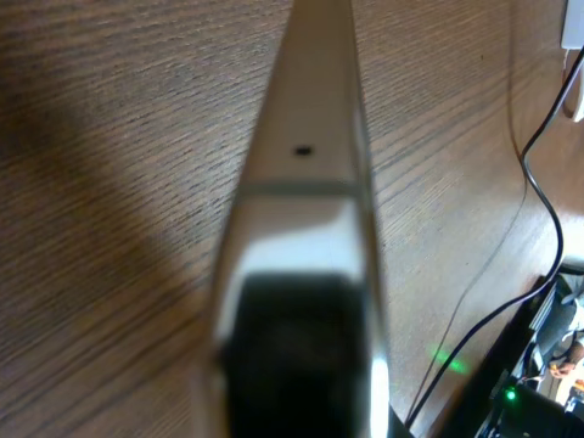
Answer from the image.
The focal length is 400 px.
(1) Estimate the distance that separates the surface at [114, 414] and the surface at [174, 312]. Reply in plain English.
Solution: The Euclidean distance from the surface at [114, 414] to the surface at [174, 312] measures 0.073 m.
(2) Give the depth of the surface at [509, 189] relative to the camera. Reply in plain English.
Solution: The distance between the lens and the surface at [509, 189] is 0.328 m.
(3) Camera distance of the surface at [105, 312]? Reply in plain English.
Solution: The surface at [105, 312] has a depth from the camera of 0.120 m.
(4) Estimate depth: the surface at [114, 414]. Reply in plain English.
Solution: The surface at [114, 414] appears at a camera distance of 0.064 m.
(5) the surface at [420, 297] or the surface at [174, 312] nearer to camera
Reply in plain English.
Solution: Of the surface at [420, 297] and the surface at [174, 312], the one in front from the camera's view is the surface at [174, 312].
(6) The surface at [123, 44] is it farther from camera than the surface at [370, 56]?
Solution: no
